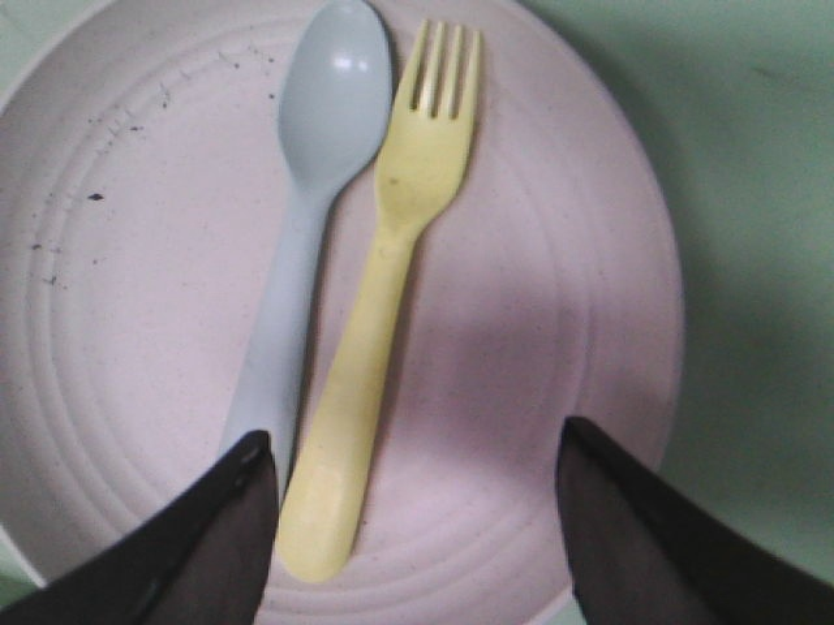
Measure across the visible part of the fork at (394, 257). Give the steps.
Actual size: about 15.6 cm
Edges: (301, 578), (461, 26)
Apparent size = sqrt((461 - 301)^2 + (578 - 26)^2) = 575 px
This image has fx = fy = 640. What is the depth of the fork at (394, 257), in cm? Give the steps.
Distance = focal length * actual size / apparent size = 640 * 15.6 / 575 = 17.4 cm
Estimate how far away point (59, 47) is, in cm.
17.2
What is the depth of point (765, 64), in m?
0.179
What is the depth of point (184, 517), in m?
0.084
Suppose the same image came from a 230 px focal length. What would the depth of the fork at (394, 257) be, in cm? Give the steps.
Distance = focal length * actual size / apparent size = 230 * 15.6 / 575 = 6.2 cm
